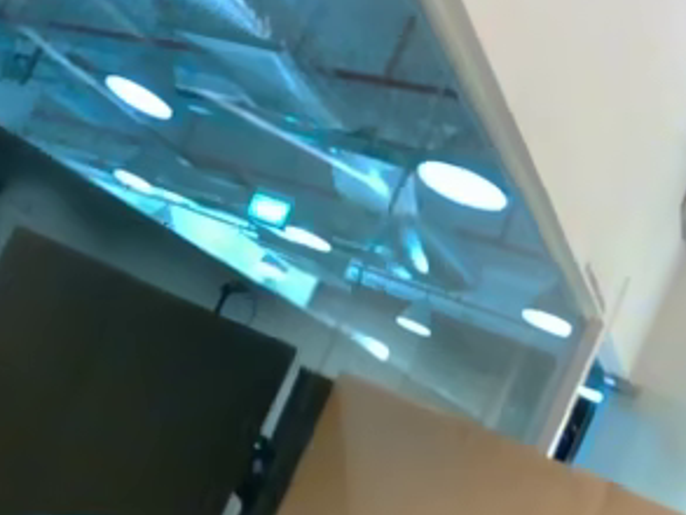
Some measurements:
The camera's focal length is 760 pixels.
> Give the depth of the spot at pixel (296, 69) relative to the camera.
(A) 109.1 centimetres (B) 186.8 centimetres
A
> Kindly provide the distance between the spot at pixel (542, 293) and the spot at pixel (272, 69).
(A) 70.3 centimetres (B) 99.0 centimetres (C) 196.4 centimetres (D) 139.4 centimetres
D
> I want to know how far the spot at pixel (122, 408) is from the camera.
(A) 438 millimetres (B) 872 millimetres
B
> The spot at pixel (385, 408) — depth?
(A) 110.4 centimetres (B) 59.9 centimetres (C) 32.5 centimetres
A
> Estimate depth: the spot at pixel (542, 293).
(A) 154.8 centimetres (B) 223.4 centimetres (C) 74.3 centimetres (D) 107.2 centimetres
B
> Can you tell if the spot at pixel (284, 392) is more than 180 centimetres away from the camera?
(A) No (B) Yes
A
